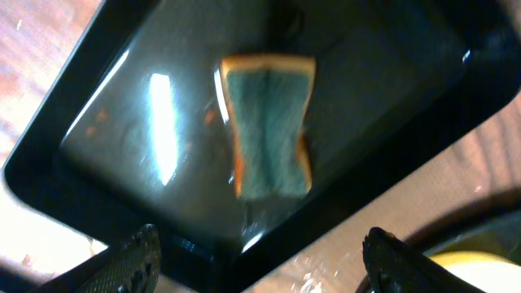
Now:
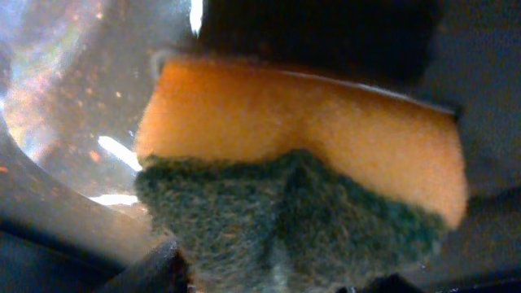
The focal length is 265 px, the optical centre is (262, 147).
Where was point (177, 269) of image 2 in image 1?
on the gripper
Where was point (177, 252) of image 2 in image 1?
on the gripper
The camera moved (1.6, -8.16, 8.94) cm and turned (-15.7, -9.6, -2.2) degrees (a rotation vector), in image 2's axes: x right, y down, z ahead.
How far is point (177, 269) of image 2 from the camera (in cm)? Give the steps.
Match in image 1: it moves with the camera, so can't triangulate
Depth: about 7.3 cm
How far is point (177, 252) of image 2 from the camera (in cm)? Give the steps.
Match in image 1: it moves with the camera, so can't triangulate
Depth: about 7.2 cm
